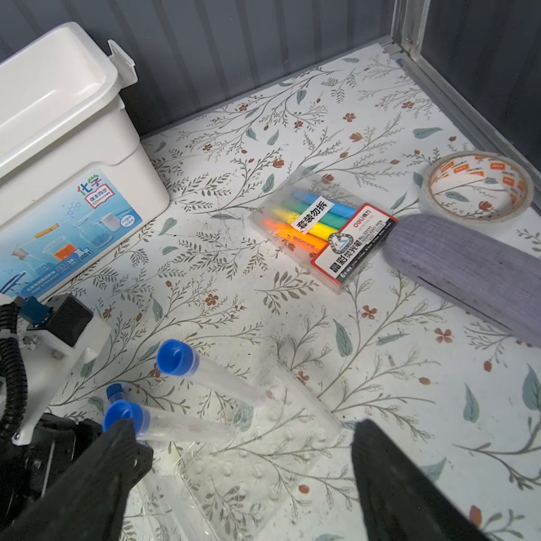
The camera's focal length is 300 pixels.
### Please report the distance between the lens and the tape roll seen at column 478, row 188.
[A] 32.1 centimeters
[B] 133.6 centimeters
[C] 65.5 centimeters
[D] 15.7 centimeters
A

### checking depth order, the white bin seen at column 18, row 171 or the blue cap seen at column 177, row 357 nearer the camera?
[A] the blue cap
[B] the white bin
A

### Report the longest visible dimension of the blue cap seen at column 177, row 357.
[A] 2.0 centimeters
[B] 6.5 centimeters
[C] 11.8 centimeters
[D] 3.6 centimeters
A

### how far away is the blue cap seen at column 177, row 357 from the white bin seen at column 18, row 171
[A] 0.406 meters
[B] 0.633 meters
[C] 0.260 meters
C

